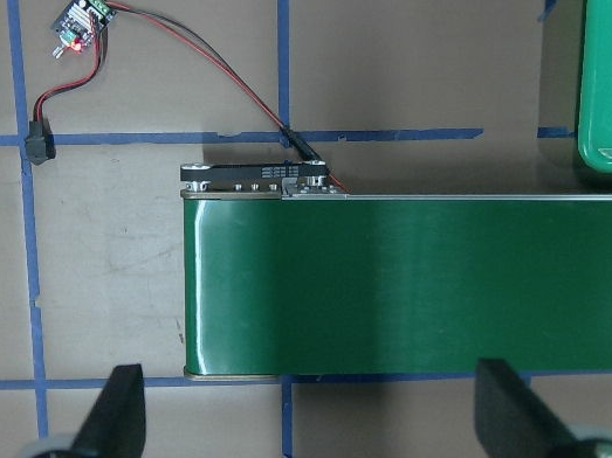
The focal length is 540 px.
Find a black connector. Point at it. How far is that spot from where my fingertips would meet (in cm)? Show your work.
Where the fingertips would meet: at (305, 374), depth ≈ 16.0 cm
Black connector: at (40, 141), depth ≈ 48.0 cm
Forward = object depth − fingertip depth = 48.0 − 16.0 = 32.0 cm
Right of the fingertips ≈ -20.9 cm
Down from the fingertips ≈ -9.1 cm
Straight-line distance = √(forward² + right² + down²) = √(32.0² + (-20.9)² + (-9.1)²) = 39.3 cm
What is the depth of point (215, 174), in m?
0.434
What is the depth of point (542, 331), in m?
0.456
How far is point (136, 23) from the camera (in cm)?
48.3
